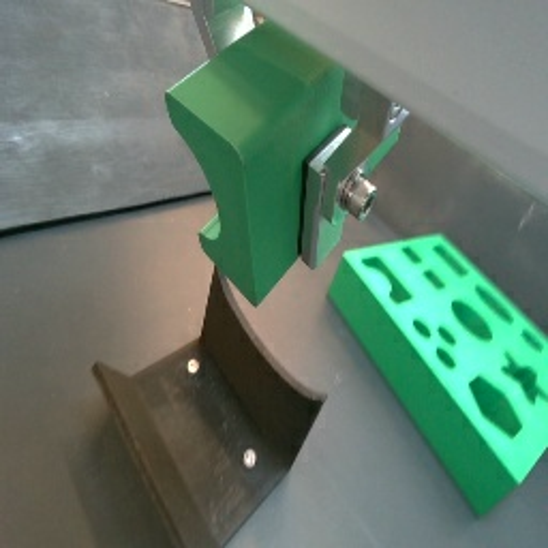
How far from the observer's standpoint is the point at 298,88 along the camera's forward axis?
0.106 m

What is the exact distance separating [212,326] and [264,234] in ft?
0.601

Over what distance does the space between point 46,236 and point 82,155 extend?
79mm

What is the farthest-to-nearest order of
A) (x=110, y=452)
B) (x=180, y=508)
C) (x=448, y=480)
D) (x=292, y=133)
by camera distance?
(x=448, y=480) → (x=110, y=452) → (x=180, y=508) → (x=292, y=133)

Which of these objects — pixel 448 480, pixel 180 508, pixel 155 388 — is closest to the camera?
pixel 180 508

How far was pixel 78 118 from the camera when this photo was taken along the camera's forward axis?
1.206 feet

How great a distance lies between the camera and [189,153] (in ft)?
1.513

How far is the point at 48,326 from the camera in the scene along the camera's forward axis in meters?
0.279

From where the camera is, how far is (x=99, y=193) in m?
0.375

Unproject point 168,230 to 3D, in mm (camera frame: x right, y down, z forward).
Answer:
(-121, -40, 406)

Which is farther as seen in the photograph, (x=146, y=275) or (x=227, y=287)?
(x=146, y=275)

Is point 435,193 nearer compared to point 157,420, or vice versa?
point 157,420

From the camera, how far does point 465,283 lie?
1.495ft

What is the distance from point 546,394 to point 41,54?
23.83 inches

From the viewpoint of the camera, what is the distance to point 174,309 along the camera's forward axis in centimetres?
33.4

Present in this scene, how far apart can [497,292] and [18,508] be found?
1.835 feet

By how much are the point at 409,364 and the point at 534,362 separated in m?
0.174

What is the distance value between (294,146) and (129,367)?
0.750 feet

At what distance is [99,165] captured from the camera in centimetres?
37.8

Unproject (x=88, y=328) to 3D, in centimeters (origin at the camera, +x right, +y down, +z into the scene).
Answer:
(-15.6, 3.6, 29.0)

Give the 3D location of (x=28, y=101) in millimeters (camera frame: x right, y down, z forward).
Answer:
(-244, -132, 338)

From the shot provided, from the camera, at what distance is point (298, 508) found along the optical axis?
0.831ft

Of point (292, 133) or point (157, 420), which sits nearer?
point (292, 133)
